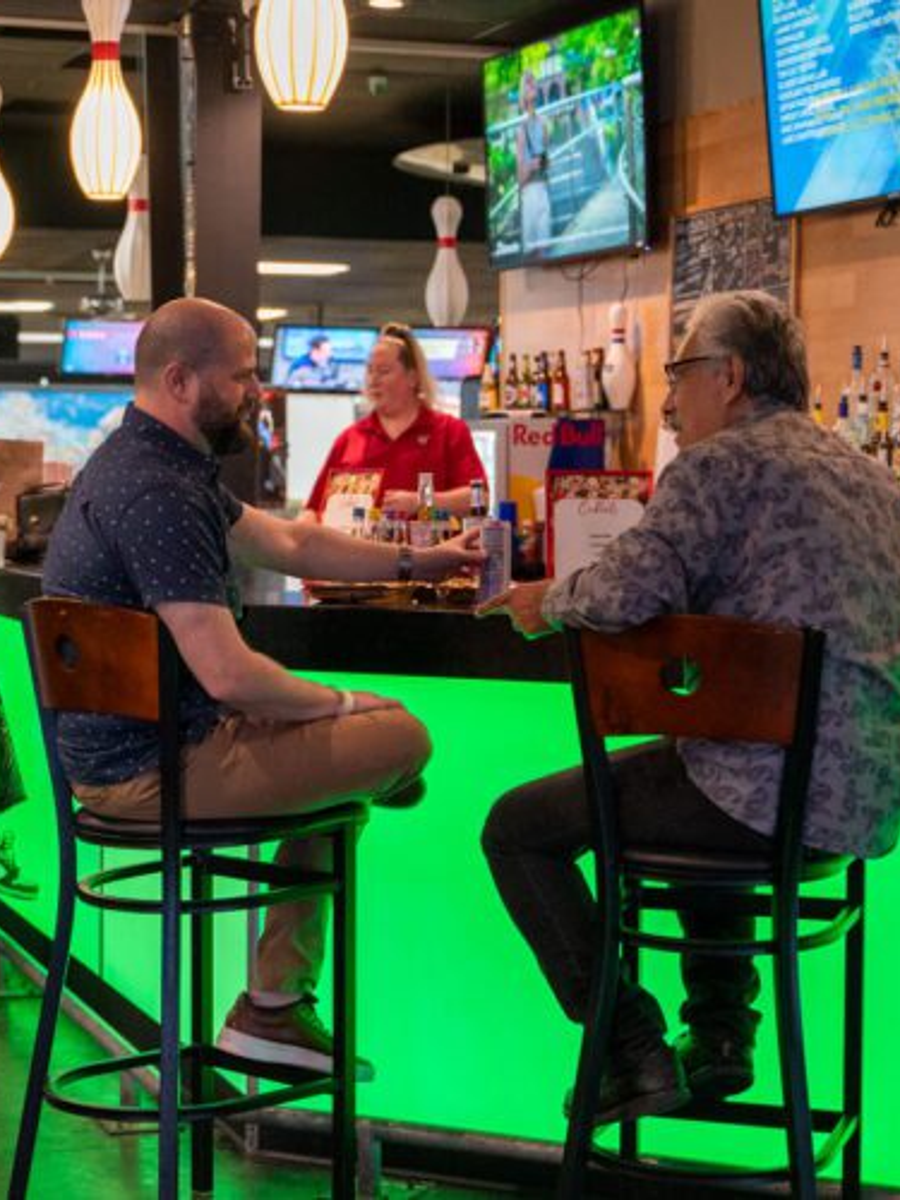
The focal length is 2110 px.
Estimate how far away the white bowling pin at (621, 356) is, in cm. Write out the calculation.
Edge pixels: (619, 304), (618, 410)
True span ~ 37.2 cm
Span in the image = sqrt((619 - 618)**2 + (410 - 304)**2) = 106 px
Depth = focal length * true span / span in the image = 2110 * 37.2 / 106 = 740.5 cm
